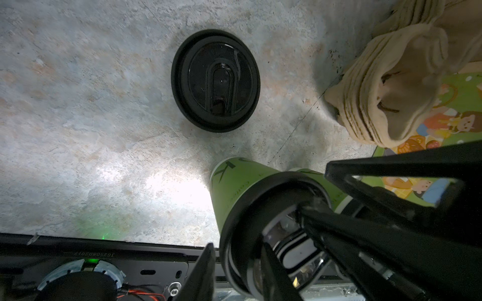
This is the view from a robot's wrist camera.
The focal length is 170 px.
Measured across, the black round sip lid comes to 8.3 cm.
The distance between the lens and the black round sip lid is 15.2 cm.
